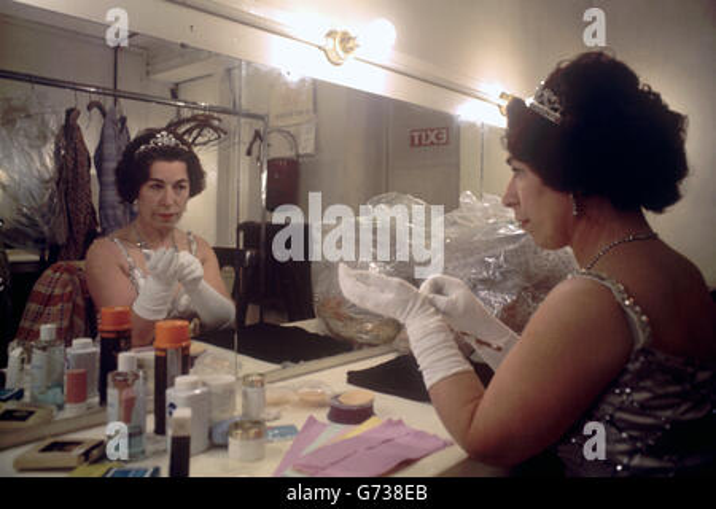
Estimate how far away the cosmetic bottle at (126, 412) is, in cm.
89.5
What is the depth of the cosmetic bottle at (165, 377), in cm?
98.8
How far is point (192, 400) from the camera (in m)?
0.909
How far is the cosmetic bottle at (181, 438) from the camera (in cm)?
78.9
